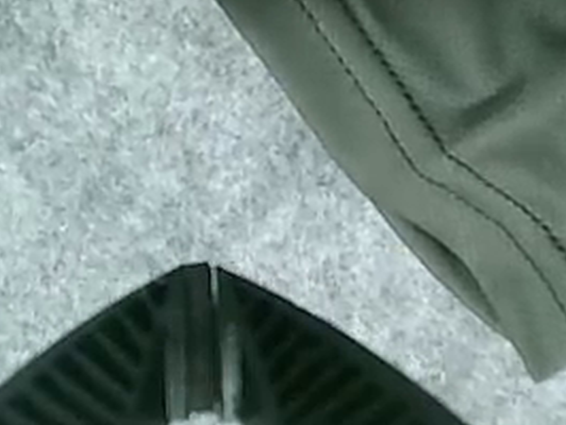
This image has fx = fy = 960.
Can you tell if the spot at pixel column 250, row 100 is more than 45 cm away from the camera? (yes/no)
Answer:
no
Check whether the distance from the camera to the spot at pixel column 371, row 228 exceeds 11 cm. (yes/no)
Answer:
yes
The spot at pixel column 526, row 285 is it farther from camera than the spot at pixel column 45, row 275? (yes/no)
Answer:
no
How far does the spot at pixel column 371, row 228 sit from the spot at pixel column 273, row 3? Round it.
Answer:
5 cm
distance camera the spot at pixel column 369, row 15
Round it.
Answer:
17 cm
